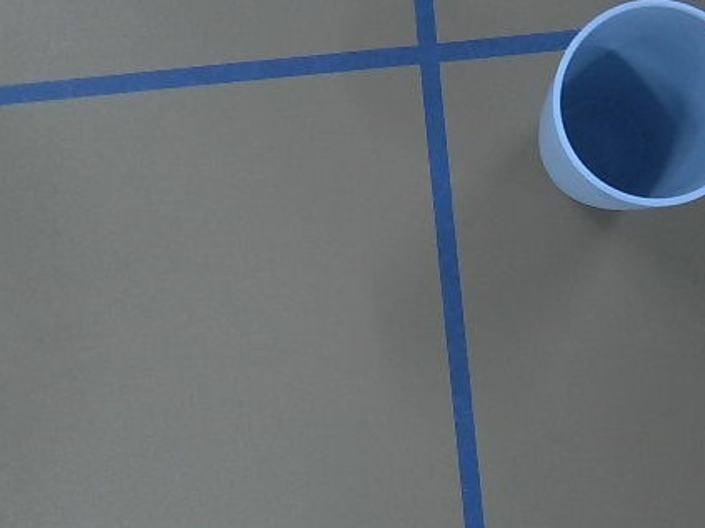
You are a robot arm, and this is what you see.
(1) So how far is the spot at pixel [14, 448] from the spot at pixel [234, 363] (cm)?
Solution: 12.3 cm
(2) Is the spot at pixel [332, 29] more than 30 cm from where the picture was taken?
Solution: Yep
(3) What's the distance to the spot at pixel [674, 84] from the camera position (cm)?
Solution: 33.4 cm
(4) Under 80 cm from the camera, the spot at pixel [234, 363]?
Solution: Yep
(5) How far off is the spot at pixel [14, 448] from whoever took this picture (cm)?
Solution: 42.2 cm
